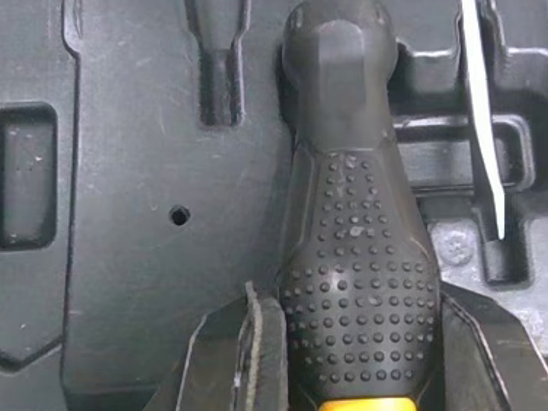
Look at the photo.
<question>Using depth, how far is the screwdriver near (349,183) from the point at (362,267) (cm)?</question>
<answer>around 1.3 cm</answer>
<question>Using depth, how far is the point at (512,68) from the point at (407,22) (cm)?</question>
<answer>around 2.4 cm</answer>
<question>Using depth, how far is the point at (151,7) from the point at (358,31) (cm)?</question>
<answer>around 5.1 cm</answer>
<question>Using depth, how far is the point at (310,35) from the point at (452,9) (cm)?</question>
<answer>around 4.5 cm</answer>
<question>What distance is the screwdriver near (349,183) from the camera at (cm)?</question>
<answer>around 8.3 cm</answer>
<question>Is the point at (151,7) less than 9.4 cm from the camera?</question>
<answer>no</answer>
<question>Camera-wise, the point at (512,68) or the point at (358,31), which is closer?</question>
<answer>the point at (358,31)</answer>
<question>Give me the range from the camera to the point at (362,267). Answer in cm.</question>
<answer>around 7.8 cm</answer>
